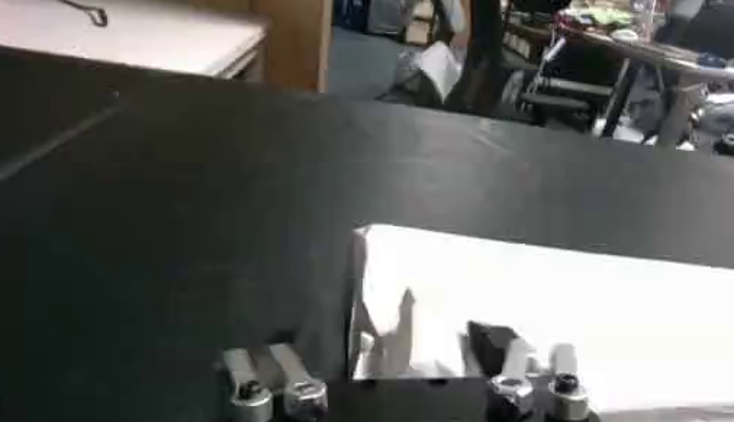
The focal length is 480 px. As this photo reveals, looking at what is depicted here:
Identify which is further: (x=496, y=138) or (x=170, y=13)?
(x=170, y=13)

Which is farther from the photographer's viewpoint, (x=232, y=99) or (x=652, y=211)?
(x=232, y=99)

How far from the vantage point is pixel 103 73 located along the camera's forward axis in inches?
19.86

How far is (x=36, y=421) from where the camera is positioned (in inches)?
6.83

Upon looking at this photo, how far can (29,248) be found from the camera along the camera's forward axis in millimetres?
254

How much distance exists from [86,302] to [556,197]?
0.337m

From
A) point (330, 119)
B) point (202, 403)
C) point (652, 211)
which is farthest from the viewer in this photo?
point (330, 119)

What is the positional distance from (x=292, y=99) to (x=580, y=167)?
30.2cm

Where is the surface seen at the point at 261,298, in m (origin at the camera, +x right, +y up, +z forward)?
(-0.054, -0.045, 0.245)

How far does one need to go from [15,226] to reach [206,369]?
0.156 m

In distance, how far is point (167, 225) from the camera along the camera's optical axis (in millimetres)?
289

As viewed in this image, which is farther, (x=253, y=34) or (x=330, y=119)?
(x=253, y=34)

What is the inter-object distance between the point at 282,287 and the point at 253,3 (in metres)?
1.092

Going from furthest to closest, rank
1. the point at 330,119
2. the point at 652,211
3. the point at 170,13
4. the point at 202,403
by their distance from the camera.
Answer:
1. the point at 170,13
2. the point at 330,119
3. the point at 652,211
4. the point at 202,403

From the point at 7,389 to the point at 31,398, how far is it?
11 mm

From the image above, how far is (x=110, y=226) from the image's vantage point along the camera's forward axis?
0.280 m

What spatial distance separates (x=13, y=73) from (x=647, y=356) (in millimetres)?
573

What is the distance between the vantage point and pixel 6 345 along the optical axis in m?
0.200

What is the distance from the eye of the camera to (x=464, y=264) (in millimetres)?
279

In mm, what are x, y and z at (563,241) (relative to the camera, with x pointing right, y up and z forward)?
(137, -21, 331)

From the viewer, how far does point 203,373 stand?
0.201m

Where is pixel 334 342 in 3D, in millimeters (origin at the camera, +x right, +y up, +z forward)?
(-15, -62, 225)

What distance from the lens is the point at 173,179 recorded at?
1.110ft
